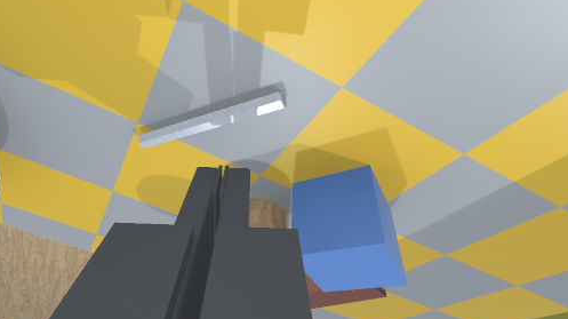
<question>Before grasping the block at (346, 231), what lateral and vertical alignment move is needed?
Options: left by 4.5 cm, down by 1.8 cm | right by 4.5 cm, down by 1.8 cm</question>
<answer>right by 4.5 cm, down by 1.8 cm</answer>
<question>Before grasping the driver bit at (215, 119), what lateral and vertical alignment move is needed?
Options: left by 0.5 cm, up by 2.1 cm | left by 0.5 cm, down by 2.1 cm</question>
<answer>left by 0.5 cm, up by 2.1 cm</answer>
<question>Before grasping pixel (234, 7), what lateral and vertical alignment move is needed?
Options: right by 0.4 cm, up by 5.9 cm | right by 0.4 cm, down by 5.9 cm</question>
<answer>right by 0.4 cm, up by 5.9 cm</answer>
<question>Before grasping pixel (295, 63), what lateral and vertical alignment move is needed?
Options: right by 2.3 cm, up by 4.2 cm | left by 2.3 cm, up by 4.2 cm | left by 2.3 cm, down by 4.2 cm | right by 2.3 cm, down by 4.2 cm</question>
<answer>right by 2.3 cm, up by 4.2 cm</answer>
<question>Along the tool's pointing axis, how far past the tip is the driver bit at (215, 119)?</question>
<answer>1.9 cm</answer>
